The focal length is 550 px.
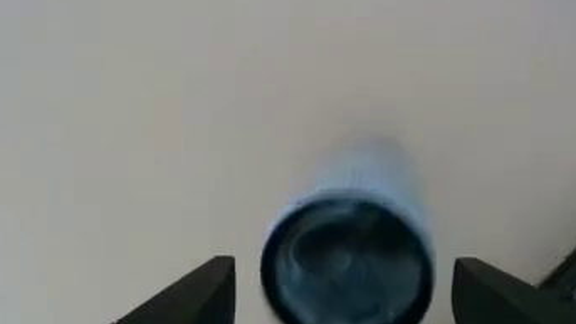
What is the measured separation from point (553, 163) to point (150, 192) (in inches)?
8.57

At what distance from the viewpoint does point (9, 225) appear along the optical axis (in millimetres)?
341

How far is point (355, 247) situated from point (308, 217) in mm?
16

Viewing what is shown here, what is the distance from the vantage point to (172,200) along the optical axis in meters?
0.31

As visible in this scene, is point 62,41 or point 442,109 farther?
point 62,41

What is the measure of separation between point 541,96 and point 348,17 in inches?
4.08

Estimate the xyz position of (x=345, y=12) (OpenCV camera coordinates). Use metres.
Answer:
(0.030, -0.077, 0.284)

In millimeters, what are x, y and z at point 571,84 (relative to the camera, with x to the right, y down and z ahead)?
(138, -37, 262)

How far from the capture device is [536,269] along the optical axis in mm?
274

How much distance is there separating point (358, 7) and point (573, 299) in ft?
0.60

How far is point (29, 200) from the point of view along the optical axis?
13.24 inches

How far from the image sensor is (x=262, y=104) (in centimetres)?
29.7

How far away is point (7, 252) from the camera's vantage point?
34.3 cm

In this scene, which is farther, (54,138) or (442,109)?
(54,138)

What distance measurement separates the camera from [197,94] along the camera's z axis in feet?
1.00

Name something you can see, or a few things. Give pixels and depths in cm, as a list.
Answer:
- slim silver can (350, 267): 15.8 cm

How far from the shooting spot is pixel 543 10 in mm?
263

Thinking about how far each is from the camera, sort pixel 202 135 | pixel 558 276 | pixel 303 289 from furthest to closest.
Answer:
pixel 202 135, pixel 558 276, pixel 303 289
